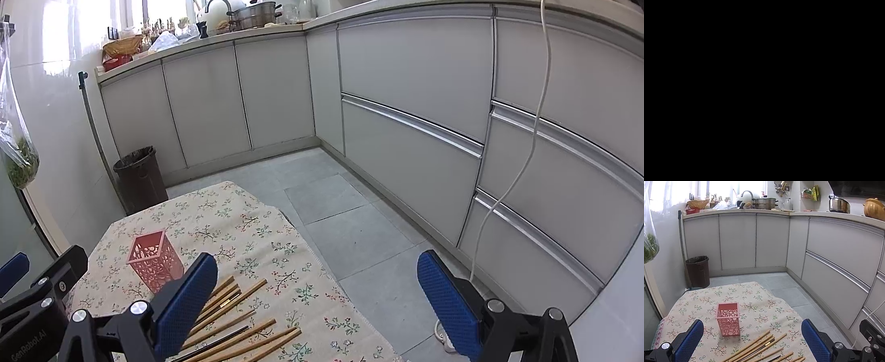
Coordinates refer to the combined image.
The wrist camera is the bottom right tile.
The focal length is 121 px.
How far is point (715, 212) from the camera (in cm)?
102.7
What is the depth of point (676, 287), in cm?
90.5
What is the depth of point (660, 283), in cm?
64.7
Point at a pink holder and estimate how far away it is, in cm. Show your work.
Position in the image: (728, 321)
Opposite edges: (716, 320), (739, 319)
Span in the image = √((739 - 716)² + (320 - 319)²) = 23 px
Physical span ≈ 7.1 cm
Distance from the camera = focal length · physical span / span in the image = 121 · 7.1 / 23 = 37.4 cm
